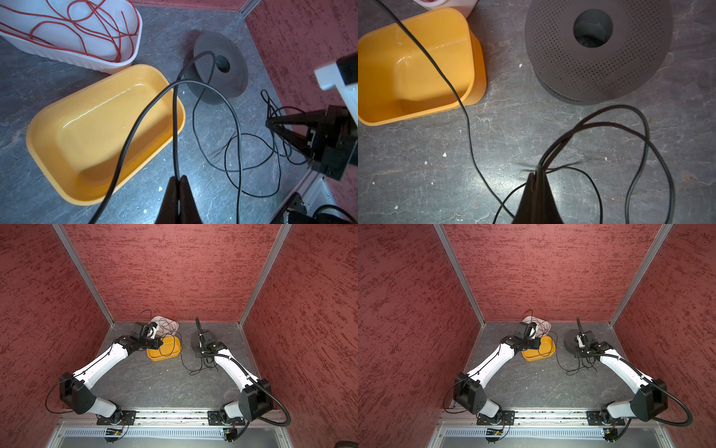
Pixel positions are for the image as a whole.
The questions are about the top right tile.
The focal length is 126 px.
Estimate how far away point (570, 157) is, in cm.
23.6
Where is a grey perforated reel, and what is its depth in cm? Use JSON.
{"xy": [598, 73], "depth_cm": 17.4}
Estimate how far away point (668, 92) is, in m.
0.22
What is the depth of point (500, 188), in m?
0.25
